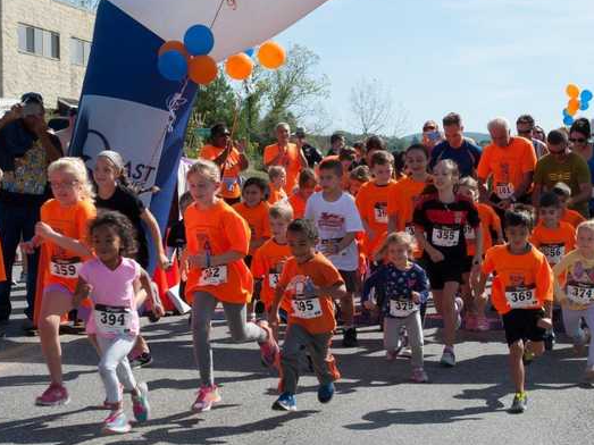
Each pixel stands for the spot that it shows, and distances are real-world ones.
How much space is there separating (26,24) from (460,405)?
39239mm

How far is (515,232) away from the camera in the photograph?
22.3 ft

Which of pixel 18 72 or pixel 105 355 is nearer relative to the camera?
pixel 105 355

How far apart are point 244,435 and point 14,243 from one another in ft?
14.0

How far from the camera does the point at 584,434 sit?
18.8ft

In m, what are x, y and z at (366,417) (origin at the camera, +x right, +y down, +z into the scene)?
(0.43, 1.21, 6.09)

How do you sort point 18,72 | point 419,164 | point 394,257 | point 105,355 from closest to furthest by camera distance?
point 105,355 → point 394,257 → point 419,164 → point 18,72

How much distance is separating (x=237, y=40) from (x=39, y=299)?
3066mm

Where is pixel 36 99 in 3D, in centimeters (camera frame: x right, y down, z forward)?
(-237, -112, 897)

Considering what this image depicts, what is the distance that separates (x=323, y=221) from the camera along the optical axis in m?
8.43

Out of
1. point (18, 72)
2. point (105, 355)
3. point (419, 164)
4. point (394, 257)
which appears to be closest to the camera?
point (105, 355)

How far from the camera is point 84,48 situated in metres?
47.7

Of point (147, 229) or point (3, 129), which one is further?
point (3, 129)

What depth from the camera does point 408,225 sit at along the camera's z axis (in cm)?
907

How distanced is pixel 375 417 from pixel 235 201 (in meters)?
6.03

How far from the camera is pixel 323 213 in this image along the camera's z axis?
844 cm

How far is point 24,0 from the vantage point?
4214 cm

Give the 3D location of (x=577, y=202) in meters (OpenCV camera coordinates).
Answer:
(2.80, -0.20, 9.79)

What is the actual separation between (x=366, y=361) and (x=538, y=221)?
229cm

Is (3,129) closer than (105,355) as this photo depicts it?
No

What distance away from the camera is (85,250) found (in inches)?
240

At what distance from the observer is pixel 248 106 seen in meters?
47.2

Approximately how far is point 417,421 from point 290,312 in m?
1.05
